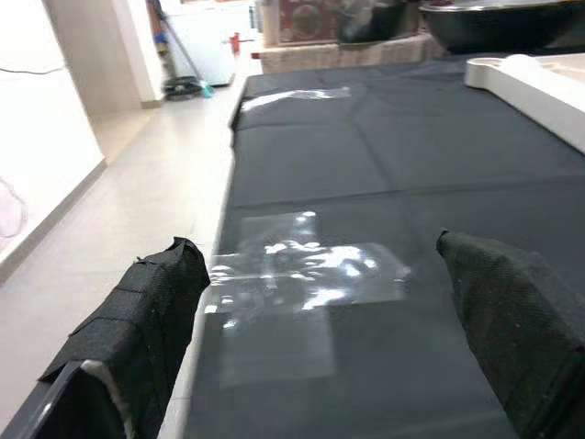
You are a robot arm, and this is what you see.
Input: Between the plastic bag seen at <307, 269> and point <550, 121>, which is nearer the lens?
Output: The plastic bag seen at <307, 269>, by the look of it.
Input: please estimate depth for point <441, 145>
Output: Depth: 403 mm.
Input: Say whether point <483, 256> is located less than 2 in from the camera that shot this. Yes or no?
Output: no
